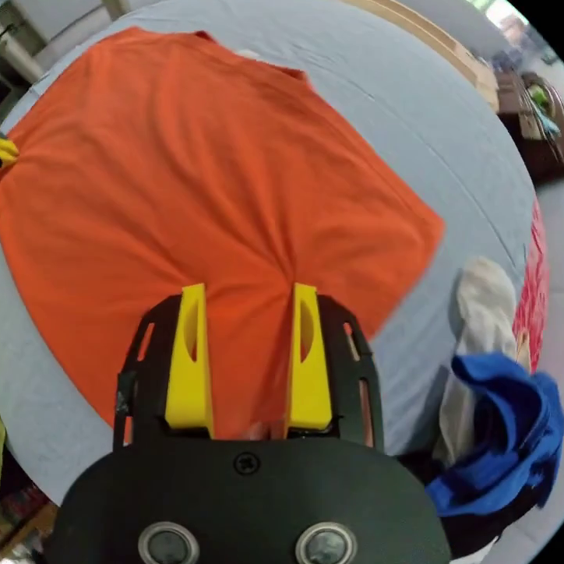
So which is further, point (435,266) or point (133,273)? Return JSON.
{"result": "point (435,266)"}

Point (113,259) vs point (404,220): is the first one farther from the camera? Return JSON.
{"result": false}

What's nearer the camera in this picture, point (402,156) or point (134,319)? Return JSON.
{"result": "point (134,319)"}

